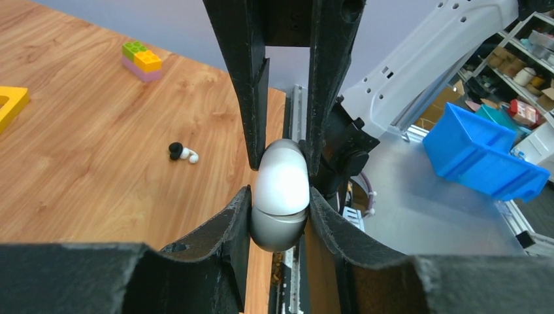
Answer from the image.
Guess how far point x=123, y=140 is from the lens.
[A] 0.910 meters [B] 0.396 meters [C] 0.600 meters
[B]
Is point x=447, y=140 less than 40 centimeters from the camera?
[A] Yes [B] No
[B]
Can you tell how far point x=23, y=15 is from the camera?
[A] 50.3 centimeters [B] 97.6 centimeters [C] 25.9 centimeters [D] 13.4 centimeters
[A]
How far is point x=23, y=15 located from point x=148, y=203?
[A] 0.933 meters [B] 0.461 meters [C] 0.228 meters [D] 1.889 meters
[B]
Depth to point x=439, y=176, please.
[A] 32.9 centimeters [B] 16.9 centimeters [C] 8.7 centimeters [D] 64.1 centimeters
[D]
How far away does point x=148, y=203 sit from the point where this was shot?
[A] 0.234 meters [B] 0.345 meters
[B]
